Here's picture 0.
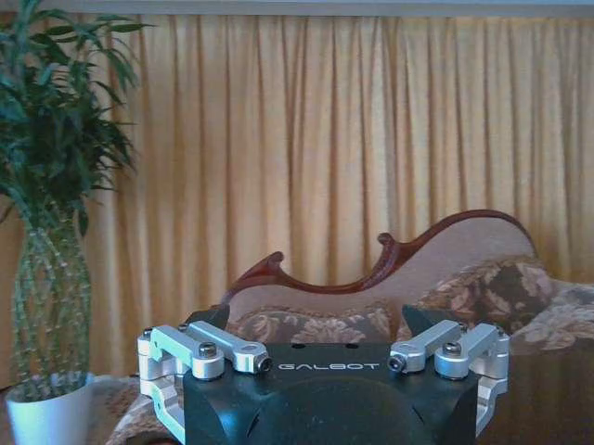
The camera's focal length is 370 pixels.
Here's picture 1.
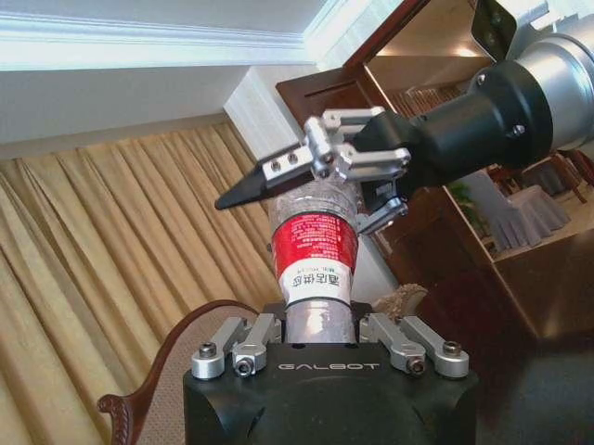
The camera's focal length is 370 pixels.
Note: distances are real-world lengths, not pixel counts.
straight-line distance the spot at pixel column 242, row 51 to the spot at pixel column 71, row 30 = 3.4 ft
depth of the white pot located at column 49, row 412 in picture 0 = 5.1 ft
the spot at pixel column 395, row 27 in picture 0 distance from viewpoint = 7.9 ft
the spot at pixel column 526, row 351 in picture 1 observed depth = 1.5 ft
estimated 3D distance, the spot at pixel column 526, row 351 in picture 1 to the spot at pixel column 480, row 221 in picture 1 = 11.3 ft
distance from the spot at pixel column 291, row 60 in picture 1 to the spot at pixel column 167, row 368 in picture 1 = 7.3 ft
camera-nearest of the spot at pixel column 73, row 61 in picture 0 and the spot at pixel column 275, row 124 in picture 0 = the spot at pixel column 73, row 61 in picture 0
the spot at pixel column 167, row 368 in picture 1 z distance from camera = 5.2 ft
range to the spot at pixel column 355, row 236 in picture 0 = 7.8 ft
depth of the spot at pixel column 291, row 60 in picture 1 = 8.8 ft
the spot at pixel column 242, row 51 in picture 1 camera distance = 7.8 ft
